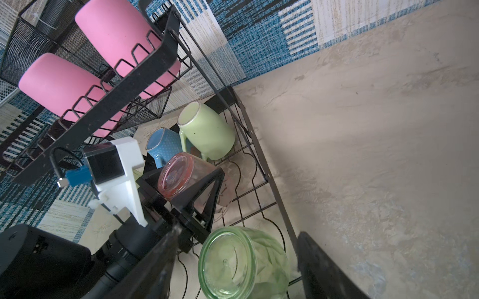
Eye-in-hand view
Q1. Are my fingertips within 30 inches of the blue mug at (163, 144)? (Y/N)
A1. Y

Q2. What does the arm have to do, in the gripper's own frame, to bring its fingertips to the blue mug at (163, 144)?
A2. left by 5.7 inches, then down by 2.1 inches, then forward by 9.2 inches

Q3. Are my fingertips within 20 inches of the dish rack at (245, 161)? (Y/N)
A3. Y

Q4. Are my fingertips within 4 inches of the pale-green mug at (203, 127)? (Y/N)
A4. N

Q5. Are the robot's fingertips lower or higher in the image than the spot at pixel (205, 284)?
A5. higher

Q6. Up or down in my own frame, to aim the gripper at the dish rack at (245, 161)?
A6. down

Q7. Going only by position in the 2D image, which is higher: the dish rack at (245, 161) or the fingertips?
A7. the dish rack at (245, 161)

